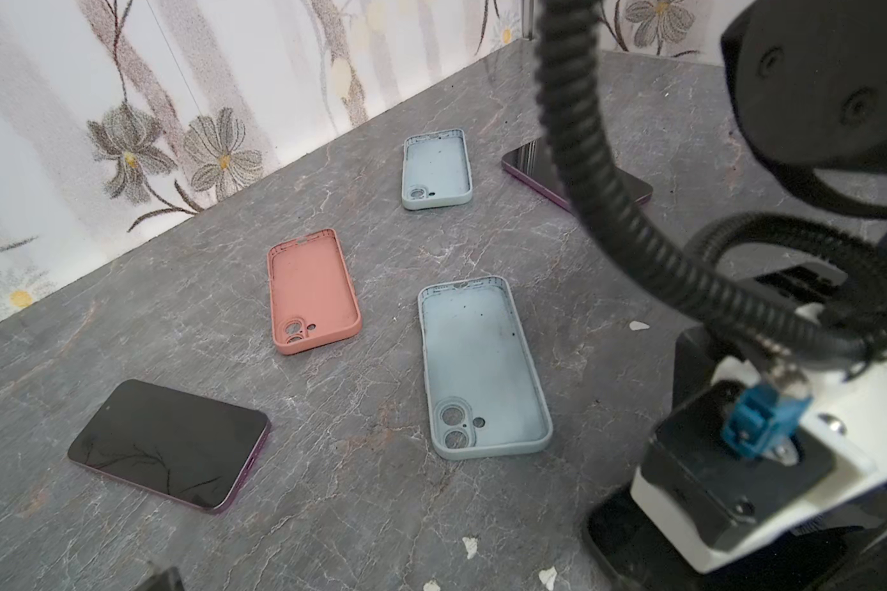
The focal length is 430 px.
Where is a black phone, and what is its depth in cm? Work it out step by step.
Pixel: (179, 443)
Endpoints: (150, 490), (185, 392)
Span in the image = √((185 - 150)² + (490 - 392)²) = 104 px
Actual span ≈ 7.2 cm
Depth = focal length · actual span / span in the image = 430 · 7.2 / 104 = 29.8 cm
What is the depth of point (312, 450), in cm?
29.3
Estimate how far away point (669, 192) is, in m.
0.39
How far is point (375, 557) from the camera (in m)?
0.24
